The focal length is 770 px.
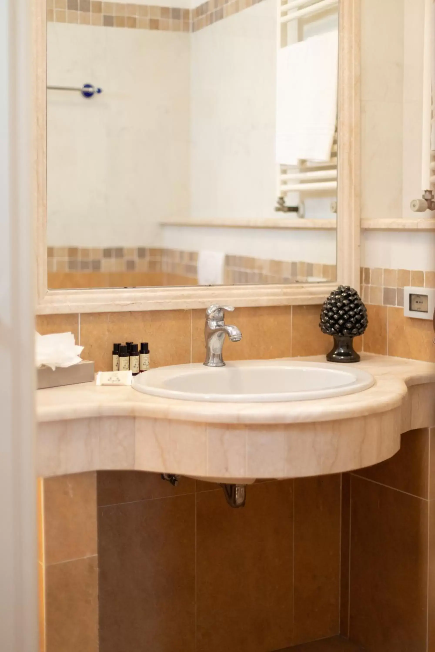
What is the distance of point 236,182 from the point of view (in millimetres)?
1796

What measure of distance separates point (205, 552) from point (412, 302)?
0.79m

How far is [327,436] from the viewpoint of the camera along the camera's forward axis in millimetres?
1381

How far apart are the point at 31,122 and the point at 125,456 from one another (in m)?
0.90

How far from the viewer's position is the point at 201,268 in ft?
5.81

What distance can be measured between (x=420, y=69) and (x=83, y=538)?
133 cm

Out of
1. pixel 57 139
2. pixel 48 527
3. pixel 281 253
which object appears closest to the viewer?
pixel 48 527

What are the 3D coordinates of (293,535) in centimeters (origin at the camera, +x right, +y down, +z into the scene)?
(20, 55, 201)

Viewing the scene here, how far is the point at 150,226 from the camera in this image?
66.0 inches

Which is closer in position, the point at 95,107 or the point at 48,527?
the point at 48,527

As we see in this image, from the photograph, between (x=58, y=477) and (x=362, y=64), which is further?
(x=362, y=64)

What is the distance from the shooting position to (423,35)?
73.2 inches

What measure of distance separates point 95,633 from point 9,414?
3.01 feet

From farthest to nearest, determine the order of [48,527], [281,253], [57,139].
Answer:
[281,253], [57,139], [48,527]

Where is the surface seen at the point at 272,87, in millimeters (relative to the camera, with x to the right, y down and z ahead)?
(131, -570, 1832)

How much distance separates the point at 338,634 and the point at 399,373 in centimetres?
83

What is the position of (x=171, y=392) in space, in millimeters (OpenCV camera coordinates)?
(-85, 123, 1427)

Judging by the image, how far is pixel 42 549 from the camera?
51.9 inches

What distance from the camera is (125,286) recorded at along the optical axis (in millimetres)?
1679

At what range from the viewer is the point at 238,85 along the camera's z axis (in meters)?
1.77

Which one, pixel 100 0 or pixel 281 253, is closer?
pixel 100 0

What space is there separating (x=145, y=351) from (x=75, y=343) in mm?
156

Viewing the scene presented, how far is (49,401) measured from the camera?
4.55 feet
